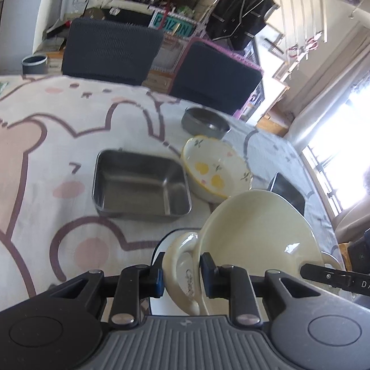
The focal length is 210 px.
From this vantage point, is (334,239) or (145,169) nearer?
(145,169)

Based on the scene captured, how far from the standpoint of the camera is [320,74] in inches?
89.26

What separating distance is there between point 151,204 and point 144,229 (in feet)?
0.15

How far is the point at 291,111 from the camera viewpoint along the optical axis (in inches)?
108.64

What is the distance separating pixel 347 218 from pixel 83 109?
8.090 ft

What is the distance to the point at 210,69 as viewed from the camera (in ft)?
2.94

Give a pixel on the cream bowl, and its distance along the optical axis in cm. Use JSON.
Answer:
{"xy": [260, 227], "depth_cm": 19.8}

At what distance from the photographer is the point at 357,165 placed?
1.98m

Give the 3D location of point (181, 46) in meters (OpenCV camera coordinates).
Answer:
(-0.034, -1.261, 1.634)

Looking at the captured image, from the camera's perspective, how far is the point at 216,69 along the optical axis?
0.90m

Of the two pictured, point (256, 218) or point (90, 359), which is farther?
point (256, 218)

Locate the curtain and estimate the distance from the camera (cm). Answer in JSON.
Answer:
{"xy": [337, 94], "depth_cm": 200.7}

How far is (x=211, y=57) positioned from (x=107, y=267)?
94.7 cm

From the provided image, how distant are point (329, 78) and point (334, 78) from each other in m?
0.13

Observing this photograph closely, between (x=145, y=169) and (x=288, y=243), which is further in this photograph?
(x=145, y=169)

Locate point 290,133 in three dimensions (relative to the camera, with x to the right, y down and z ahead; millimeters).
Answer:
(1418, -735, 2578)

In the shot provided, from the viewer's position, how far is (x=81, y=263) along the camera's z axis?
229 mm

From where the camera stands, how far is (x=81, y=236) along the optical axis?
0.820 ft

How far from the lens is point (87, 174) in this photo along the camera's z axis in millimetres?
310
